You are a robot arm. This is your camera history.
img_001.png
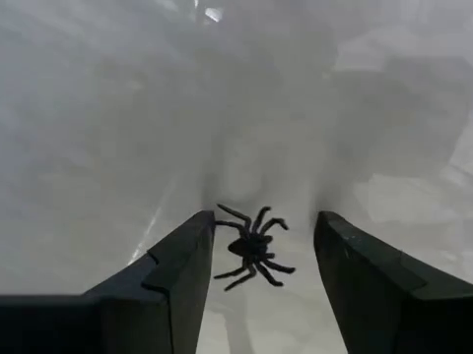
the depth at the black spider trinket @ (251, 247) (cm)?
~11.4cm
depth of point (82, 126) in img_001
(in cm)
~9.8cm
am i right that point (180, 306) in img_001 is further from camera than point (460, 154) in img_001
no
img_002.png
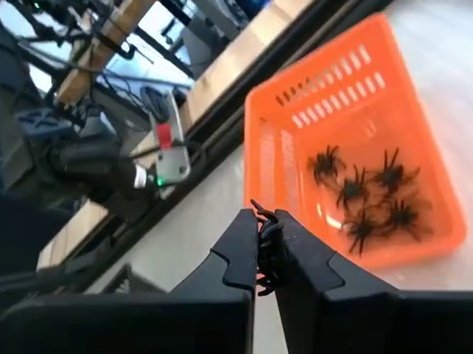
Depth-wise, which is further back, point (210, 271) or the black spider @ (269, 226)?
the black spider @ (269, 226)
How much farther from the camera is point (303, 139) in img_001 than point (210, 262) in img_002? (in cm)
2.4cm
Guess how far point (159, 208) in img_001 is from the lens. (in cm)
~11.1cm
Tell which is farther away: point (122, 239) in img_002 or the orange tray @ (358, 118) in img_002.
point (122, 239) in img_002
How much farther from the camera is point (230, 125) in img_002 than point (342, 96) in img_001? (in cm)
25.3cm
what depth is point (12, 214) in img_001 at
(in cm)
~11.8cm
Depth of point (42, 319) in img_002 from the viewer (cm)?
~3.5cm
